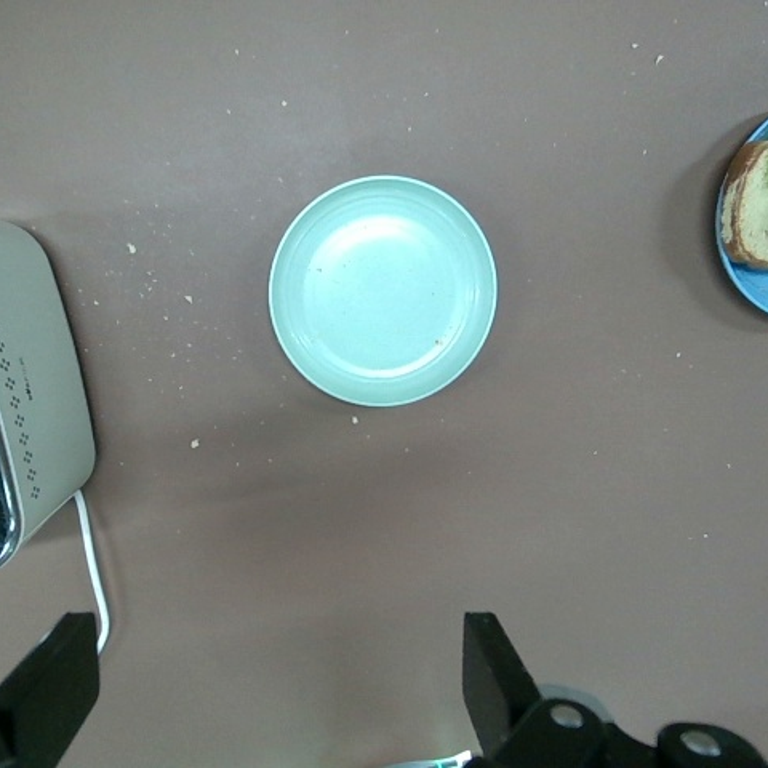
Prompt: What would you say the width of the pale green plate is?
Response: about 20.2cm

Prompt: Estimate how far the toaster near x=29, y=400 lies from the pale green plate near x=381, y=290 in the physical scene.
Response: about 30.4cm

